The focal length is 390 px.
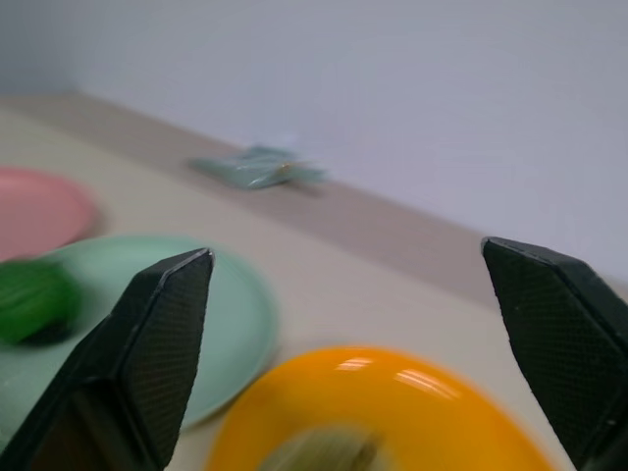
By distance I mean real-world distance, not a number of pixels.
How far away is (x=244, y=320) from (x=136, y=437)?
228 millimetres

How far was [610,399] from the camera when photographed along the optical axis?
0.198 feet

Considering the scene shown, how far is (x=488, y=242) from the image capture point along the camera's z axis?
9.5 cm

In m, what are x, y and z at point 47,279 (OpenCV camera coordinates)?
(-0.161, 0.028, 0.235)

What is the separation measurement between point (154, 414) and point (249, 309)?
9.09 inches

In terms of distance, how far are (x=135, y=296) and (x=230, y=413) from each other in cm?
16.8

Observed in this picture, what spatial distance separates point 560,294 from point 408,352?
0.248 meters

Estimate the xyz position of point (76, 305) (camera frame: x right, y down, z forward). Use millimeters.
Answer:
(-148, 45, 243)

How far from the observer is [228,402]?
9.01 inches

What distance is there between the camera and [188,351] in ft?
0.266

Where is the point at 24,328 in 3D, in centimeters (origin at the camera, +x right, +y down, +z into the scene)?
(-17.0, 5.6, 22.8)

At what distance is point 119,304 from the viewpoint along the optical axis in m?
0.067

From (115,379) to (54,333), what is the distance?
23.4 centimetres

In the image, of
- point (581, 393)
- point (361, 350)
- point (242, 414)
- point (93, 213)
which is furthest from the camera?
point (93, 213)

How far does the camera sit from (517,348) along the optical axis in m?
0.085

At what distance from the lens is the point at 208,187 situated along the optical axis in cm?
50.0

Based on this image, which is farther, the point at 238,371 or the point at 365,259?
the point at 365,259

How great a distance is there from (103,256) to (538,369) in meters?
0.326

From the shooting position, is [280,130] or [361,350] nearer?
[361,350]

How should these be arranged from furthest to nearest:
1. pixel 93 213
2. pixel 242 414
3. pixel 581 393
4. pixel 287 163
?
pixel 287 163 → pixel 93 213 → pixel 242 414 → pixel 581 393

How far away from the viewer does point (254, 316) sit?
0.286 metres

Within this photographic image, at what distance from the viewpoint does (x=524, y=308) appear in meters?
0.082

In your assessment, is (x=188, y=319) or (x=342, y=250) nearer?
(x=188, y=319)
